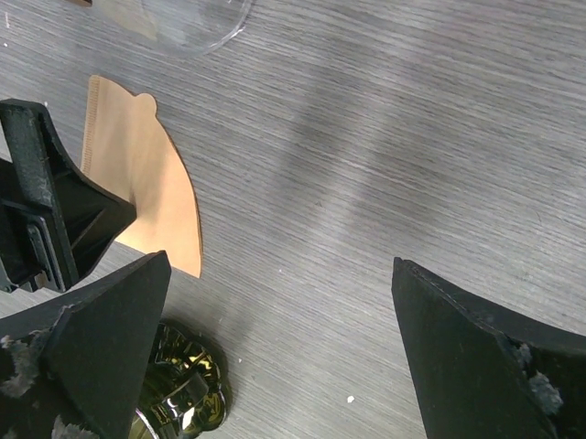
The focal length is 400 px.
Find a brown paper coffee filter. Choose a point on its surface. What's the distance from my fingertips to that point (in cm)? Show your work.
Where the fingertips would meet: pixel (277, 265), depth ≈ 14.9 cm
Brown paper coffee filter: pixel (131, 160), depth ≈ 28.0 cm
Ahead = object depth - fingertip depth = 28.0 - 14.9 = 13.1 cm
Right of the fingertips ≈ -10.7 cm
Down from the fingertips ≈ -6.0 cm
Straight-line distance = √(ahead² + right² + down²) = √(13.1² + (-10.7)² + (-6.0)²) = 17.9 cm
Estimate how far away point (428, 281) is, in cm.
11.4
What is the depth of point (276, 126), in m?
0.239
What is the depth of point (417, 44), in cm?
20.3
